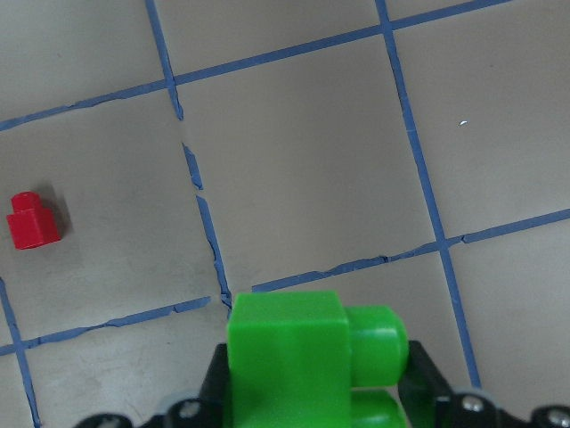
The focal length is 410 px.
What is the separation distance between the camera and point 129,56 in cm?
45.0

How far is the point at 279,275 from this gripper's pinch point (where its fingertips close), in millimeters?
290

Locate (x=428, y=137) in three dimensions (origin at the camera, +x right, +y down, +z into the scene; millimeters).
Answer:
(152, -82, 445)

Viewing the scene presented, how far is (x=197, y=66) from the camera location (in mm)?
448

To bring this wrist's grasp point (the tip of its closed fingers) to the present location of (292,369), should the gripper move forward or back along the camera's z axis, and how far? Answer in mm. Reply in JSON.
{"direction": "back", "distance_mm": 26}

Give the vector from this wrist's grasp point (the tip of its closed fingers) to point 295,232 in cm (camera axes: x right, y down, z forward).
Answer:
(-0.3, -3.8, 28.8)

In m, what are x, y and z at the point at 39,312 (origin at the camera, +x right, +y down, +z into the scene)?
(-0.273, 0.109, 0.455)

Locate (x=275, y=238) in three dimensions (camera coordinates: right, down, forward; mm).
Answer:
(-12, 27, 449)

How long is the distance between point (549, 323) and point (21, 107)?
62.0 centimetres

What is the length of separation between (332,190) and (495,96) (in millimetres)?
201

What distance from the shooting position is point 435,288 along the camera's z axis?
1.462 feet

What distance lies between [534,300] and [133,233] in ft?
1.443

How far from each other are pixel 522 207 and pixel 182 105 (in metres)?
0.382

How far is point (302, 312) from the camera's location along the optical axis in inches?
5.52

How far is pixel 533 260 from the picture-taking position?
443mm

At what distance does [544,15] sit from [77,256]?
56.8 centimetres

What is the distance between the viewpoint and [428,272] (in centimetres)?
44.6

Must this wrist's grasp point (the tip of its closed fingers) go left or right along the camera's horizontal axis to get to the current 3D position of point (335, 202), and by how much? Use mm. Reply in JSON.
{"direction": "right", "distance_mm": 40}

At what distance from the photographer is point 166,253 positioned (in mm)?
451

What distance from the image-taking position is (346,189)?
44.7 centimetres

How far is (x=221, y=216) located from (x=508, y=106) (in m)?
0.330

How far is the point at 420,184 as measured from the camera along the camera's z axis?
445mm
